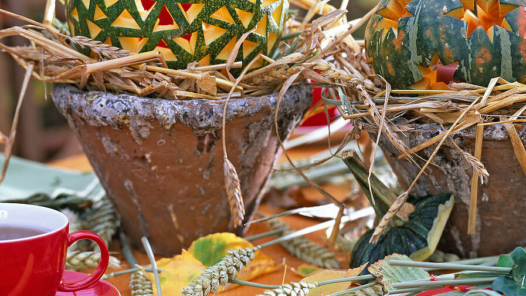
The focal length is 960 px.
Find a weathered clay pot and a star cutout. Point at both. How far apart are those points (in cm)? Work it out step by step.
Weathered clay pot: pixel (177, 156), depth ≈ 73.9 cm
Star cutout: pixel (488, 15), depth ≈ 71.0 cm
Gap across the image ≈ 25.7 cm
Depth gap = 73.9 - 71.0 = 2.9 cm
Total distance = √(gap across the image² + depth gap²) = √(25.7² + 2.9²) = 25.9 cm
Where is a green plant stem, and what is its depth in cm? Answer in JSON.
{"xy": [450, 266], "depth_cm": 63.3}
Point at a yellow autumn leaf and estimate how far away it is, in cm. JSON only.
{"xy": [204, 259], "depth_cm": 73.4}
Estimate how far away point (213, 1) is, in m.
0.731
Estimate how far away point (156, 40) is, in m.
0.731
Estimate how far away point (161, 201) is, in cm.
76.4
